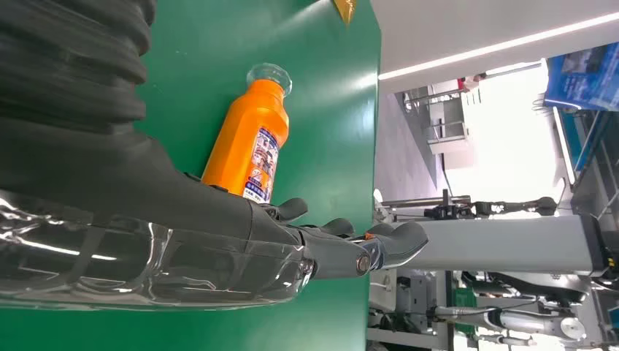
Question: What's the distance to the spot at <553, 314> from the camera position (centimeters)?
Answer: 86.0 cm

